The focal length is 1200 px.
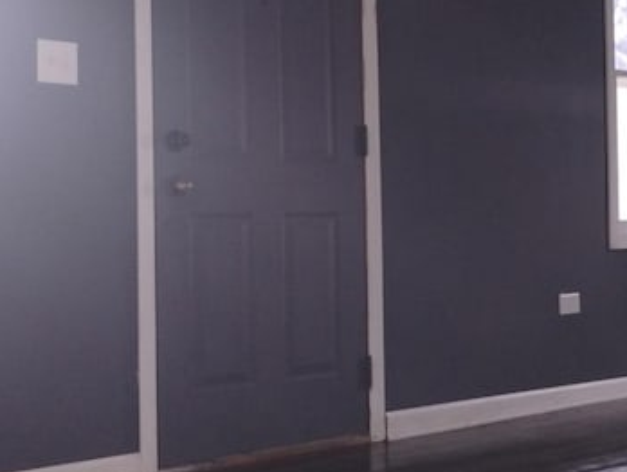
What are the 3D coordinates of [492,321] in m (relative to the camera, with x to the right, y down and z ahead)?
(0.77, 0.37, 5.12)

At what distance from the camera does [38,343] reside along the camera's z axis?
3.80 metres

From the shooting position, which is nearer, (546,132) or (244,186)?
(244,186)

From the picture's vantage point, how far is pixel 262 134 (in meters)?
4.35

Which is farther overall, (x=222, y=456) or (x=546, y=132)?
(x=546, y=132)

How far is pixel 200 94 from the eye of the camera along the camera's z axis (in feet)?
13.8

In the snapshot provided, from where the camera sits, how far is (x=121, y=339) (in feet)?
13.1

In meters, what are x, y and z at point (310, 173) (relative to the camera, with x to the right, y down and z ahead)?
(-0.01, -0.23, 4.48)

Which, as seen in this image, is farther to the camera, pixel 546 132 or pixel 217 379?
pixel 546 132

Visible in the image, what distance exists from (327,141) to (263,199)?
38 centimetres

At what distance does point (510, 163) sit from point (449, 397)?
107 centimetres

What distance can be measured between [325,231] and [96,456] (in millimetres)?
1203

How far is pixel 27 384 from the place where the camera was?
3775mm

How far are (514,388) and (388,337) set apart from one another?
0.78 metres

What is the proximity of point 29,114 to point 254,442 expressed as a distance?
1.40m

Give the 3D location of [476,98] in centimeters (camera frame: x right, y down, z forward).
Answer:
(70, -59, 509)

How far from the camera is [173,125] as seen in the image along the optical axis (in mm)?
4113

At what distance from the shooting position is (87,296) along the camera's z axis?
391cm

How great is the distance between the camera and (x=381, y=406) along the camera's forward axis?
4.68 meters

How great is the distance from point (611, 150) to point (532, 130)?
0.55 metres

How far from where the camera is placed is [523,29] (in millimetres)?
5283
